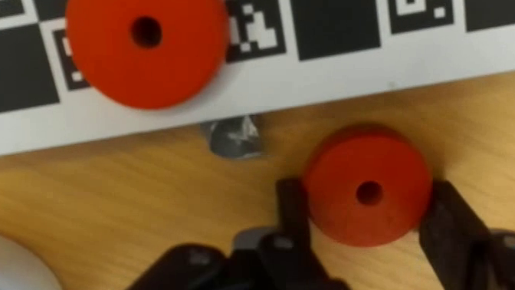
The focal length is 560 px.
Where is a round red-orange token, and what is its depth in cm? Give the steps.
Position in the image: (147, 12)
Edges: (67, 27), (228, 27)
Apparent span = 228 - 67 = 161 px
Actual span ≈ 3.6 cm
Distance from the camera = focal length * actual span / apparent span = 560 * 3.6 / 161 = 12.5 cm
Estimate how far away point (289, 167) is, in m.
0.168
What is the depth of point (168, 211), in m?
0.174
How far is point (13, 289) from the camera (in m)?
0.159
